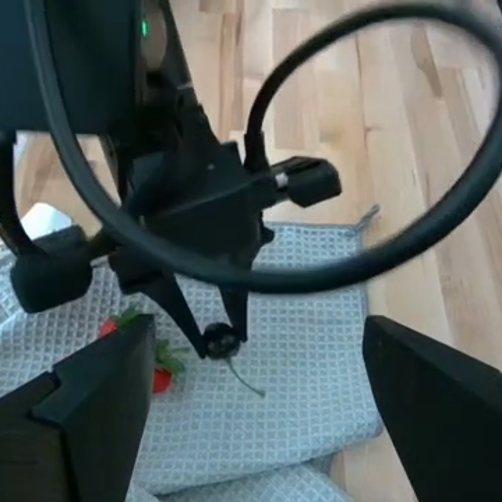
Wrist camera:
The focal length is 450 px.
Along the tool axis, the towel at (313, 307) sits beyond the tool tip by 21.7 centimeters.
Relative to the end effector, the towel at (313, 307) falls on the right.
